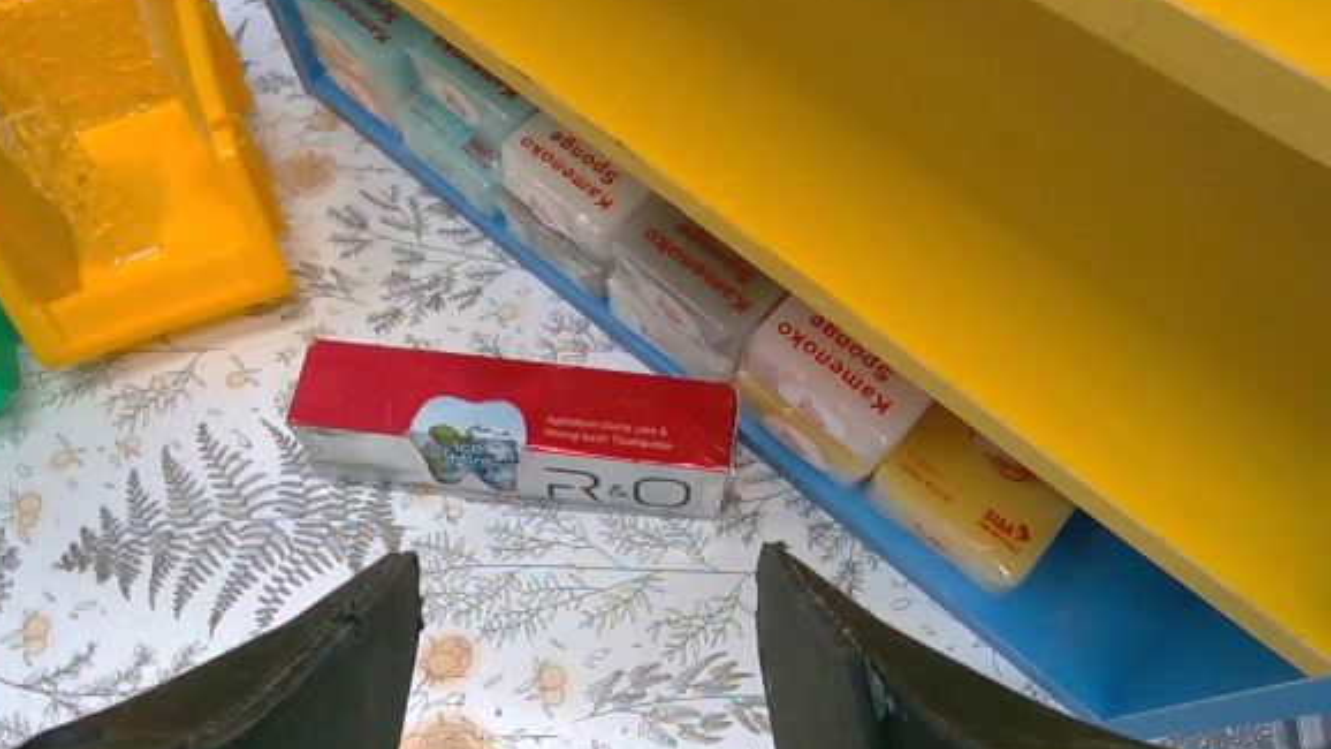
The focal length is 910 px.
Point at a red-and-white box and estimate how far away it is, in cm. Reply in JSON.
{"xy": [401, 415], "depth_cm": 37.4}
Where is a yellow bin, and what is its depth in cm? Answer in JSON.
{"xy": [116, 201], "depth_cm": 42.8}
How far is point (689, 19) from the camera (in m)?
0.321
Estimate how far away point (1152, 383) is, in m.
0.261
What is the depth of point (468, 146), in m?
0.430
